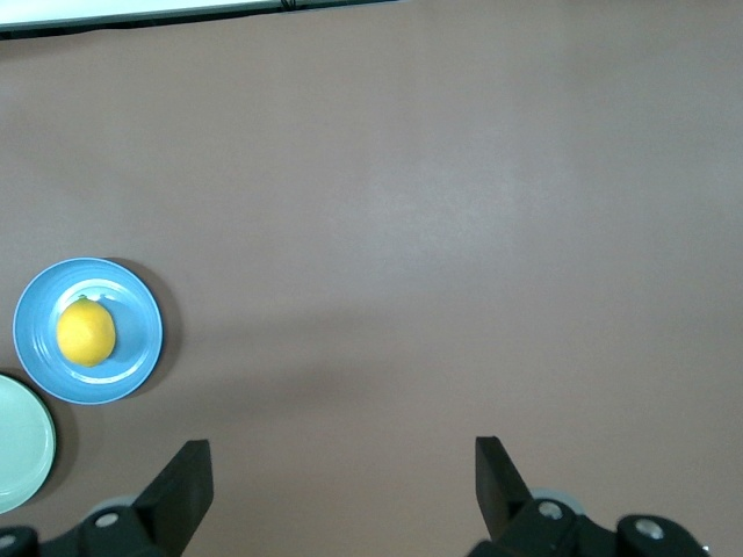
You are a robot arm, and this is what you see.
Do you know how wide the blue plate at column 101, row 281 is in inches? Round it. Number only.
8

Guess how far the blue plate at column 101, row 281 is from the lens. (Unit: inches) Round it. Number only.
24

